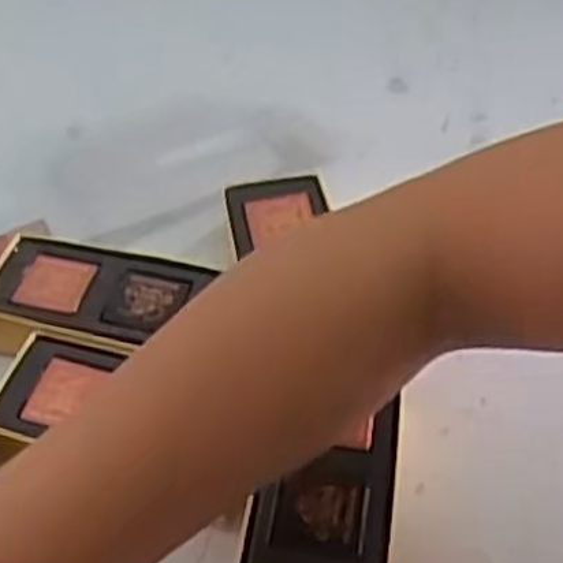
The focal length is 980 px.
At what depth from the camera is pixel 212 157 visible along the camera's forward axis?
1.893ft

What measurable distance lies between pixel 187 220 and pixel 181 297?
3.44 inches

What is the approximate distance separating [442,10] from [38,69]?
1.228 feet

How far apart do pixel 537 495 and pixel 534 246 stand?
14.3 cm

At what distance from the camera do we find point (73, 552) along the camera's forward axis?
0.29 metres

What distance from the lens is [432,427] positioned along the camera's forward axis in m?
0.45

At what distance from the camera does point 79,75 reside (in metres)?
0.80

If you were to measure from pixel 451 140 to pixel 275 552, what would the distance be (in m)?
0.33

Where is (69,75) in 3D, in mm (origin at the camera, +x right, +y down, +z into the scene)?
(-174, -169, 791)

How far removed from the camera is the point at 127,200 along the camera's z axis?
1.876 ft

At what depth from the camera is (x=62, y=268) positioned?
19.02 inches

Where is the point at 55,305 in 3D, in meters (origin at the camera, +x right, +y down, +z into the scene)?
(-0.108, 0.011, 0.467)

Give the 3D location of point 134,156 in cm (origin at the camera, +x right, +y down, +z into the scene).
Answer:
(-9.0, -7.7, 59.4)

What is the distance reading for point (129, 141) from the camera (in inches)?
24.23

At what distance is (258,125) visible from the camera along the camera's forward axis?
60.4 centimetres

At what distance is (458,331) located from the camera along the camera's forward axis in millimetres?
348
